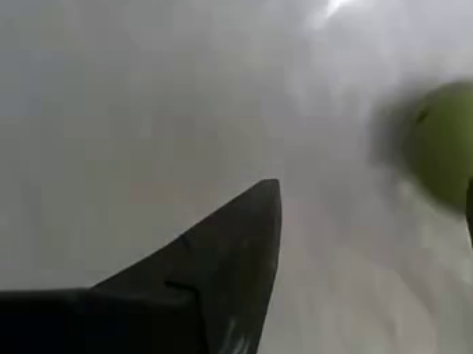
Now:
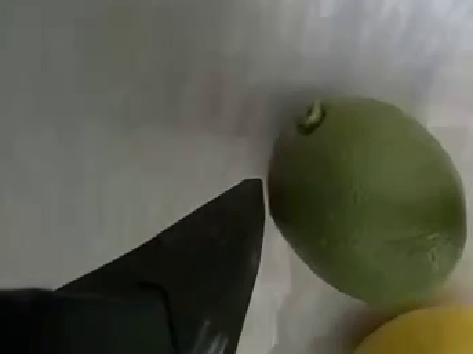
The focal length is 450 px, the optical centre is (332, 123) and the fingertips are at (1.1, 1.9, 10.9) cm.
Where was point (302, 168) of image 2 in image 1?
[432, 150]
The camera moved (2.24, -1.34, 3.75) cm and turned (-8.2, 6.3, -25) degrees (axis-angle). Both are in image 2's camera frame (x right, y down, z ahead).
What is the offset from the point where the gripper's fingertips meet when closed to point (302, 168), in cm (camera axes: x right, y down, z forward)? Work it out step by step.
In image 1: (432, 150)
Lens distortion: small
Without the rotation = (432, 150) rotated by (8.2, -6.3, 25) degrees = (376, 116)
Disparity in x = 376 - 302 = 74 px
Pixels from centre = 376 - 332 = 44 px
Depth = (focal length × move right - pixels from centre × move ahead) / disparity = (450 × 2.24 - 44 × 3.75) / 74 = (1008 - 165) / 74 = 843 / 74 = 11.4 cm
Right of the camera = (x - centre x) × depth / focal length = (302 - 332) × 11.4 / 450 = -0.8 cm
Down from the camera = (y - centre y) × depth / focal length = (168 - 123) × 11.4 / 450 = 1.1 cm
From the fingertips = (right, down, depth) - fingertips = (-0.8, 1.1, 11.4) - (1.1, 1.9, 10.9) = (-1.9, -0.8, 0.5) cm
Is that point where the fingertips would close? maybe
